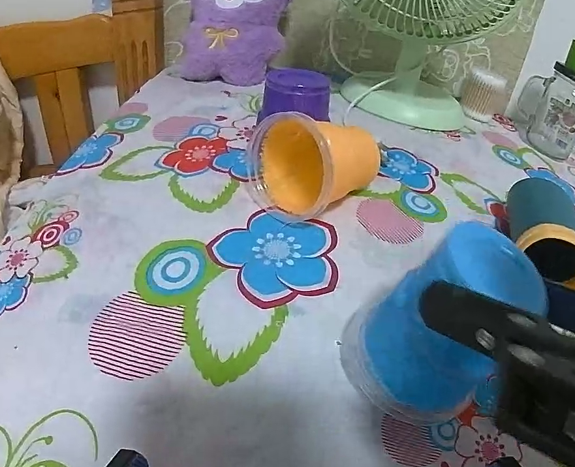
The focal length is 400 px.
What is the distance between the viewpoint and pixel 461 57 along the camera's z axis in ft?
1.85

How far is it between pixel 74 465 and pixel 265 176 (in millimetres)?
232

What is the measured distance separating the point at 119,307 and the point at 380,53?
0.54 metres

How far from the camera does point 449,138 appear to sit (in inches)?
18.15

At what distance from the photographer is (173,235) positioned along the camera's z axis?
270 millimetres

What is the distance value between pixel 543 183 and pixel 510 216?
0.158 feet

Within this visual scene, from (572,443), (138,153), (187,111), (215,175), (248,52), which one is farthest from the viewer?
(248,52)

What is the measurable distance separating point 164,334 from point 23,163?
2.303ft

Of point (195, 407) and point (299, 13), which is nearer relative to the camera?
point (195, 407)

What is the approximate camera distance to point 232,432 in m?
0.17

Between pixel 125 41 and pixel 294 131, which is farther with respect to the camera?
pixel 125 41

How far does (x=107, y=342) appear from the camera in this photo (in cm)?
19.9

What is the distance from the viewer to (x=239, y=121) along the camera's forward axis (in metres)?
0.42

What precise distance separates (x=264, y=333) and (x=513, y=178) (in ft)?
1.16

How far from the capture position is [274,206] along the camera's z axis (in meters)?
0.30

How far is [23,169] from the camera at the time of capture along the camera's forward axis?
0.68 meters

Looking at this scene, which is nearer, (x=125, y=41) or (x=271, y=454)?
(x=271, y=454)

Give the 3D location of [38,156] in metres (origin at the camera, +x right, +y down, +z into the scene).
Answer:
(-0.496, -0.188, 0.694)

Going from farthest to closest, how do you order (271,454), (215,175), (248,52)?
(248,52) → (215,175) → (271,454)

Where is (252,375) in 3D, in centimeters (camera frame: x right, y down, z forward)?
(-1.8, 7.1, 19.2)

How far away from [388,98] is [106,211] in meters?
0.35

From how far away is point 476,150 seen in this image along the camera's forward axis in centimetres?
44.8

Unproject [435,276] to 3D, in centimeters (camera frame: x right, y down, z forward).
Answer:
(5.8, 1.5, 15.0)
